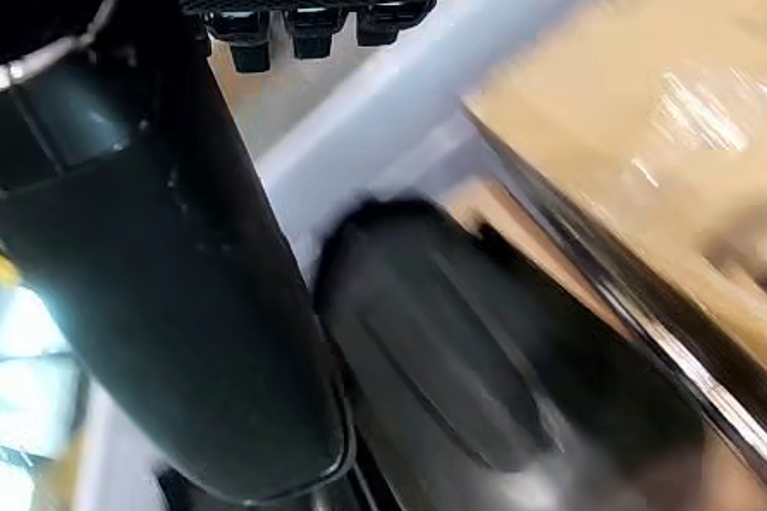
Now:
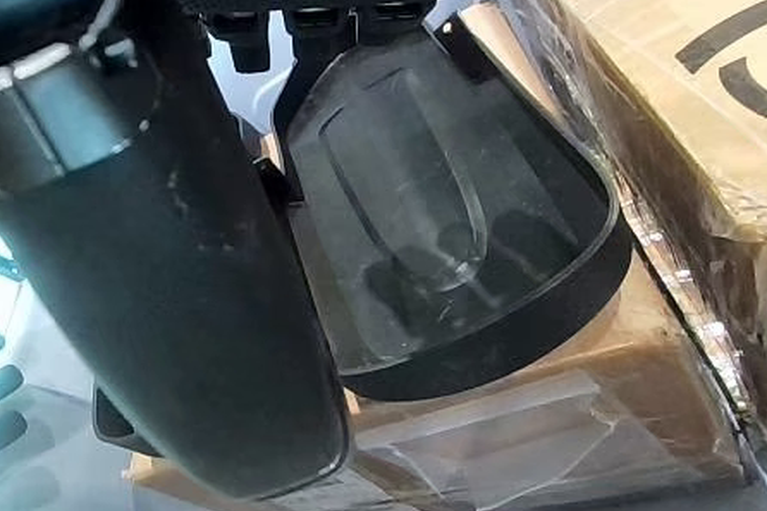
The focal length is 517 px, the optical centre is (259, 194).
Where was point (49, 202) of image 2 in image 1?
on the gripper
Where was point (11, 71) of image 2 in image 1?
on the gripper
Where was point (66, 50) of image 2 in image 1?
on the gripper
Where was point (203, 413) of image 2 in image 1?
on the gripper
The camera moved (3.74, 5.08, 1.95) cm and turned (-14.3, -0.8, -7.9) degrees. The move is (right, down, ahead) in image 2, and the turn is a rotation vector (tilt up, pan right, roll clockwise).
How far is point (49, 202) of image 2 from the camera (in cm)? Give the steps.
In image 1: it moves with the camera, so can't triangulate
Depth ~ 5.7 cm
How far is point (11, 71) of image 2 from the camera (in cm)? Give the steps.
In image 1: it moves with the camera, so can't triangulate
Depth ~ 5.1 cm
